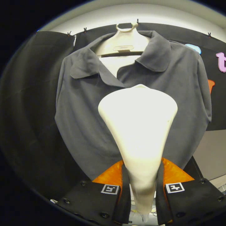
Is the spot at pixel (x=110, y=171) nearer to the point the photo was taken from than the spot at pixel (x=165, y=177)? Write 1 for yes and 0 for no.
0
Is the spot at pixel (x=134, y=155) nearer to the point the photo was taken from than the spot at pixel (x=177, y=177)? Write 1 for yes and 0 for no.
0
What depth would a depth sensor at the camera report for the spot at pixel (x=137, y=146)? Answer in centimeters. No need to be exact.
Roughly 10 centimeters.
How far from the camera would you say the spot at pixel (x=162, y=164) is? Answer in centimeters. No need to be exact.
Roughly 10 centimeters.
